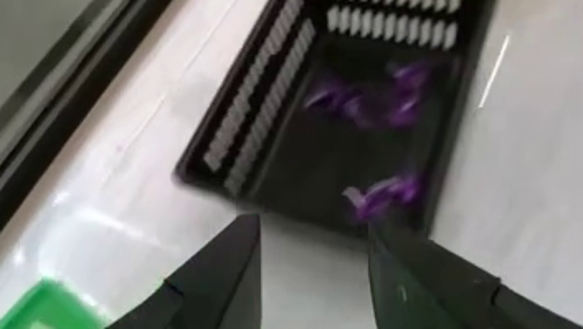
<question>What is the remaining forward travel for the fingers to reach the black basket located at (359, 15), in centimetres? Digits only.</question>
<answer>22.0</answer>
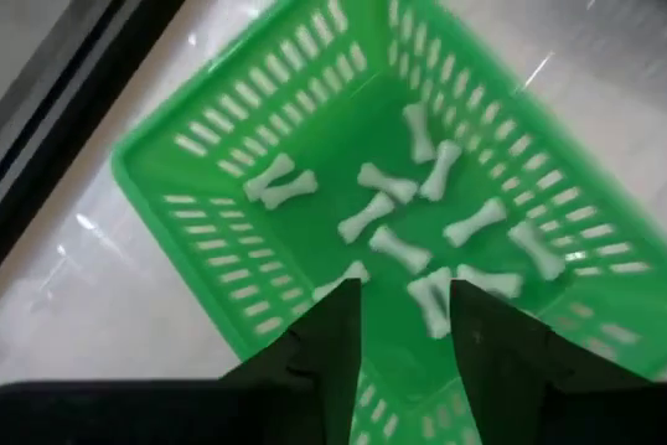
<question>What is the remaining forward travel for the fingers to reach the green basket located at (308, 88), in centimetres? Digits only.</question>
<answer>6.9</answer>
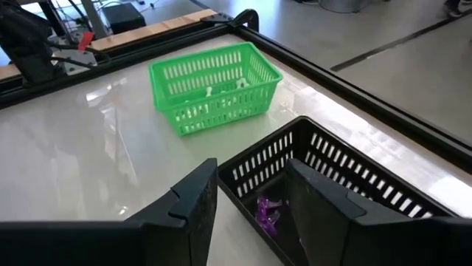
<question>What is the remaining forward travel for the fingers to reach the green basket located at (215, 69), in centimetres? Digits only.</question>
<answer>27.4</answer>
